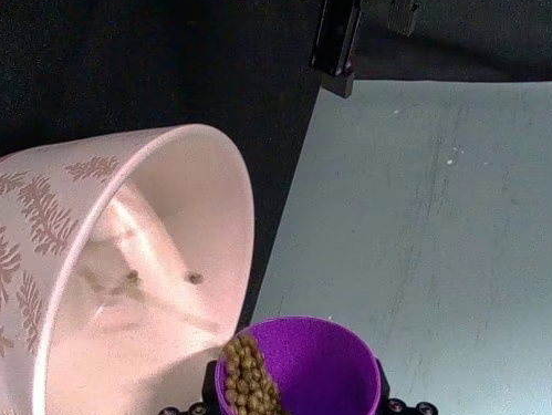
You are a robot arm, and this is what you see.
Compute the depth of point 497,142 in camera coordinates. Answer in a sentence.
It's 30.9 in away.

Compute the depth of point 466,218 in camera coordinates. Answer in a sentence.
It's 29.7 in away.

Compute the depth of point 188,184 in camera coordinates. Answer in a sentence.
It's 8.0 in away.

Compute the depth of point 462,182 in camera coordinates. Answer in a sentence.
It's 30.5 in away.

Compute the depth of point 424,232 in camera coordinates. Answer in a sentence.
It's 30.1 in away.

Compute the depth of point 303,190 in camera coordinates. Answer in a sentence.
It's 33.2 in away.

